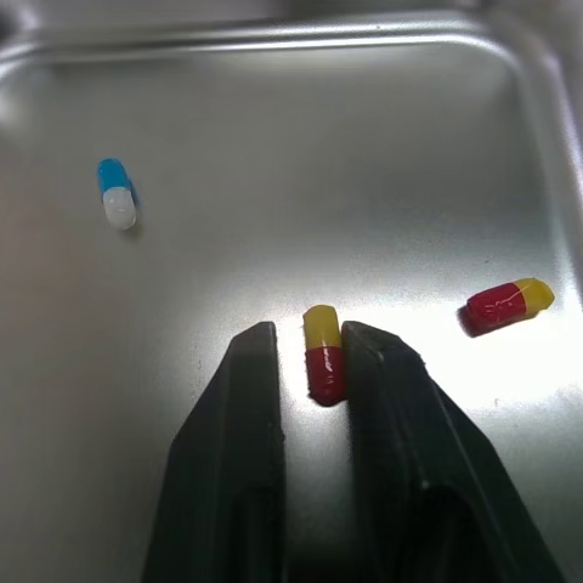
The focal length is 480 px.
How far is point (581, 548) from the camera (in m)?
0.085
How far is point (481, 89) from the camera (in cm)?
12.8
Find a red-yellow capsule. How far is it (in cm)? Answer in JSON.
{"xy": [322, 328], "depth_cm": 10.1}
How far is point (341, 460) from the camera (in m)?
0.093
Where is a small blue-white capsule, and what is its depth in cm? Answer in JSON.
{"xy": [117, 191], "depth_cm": 11.5}
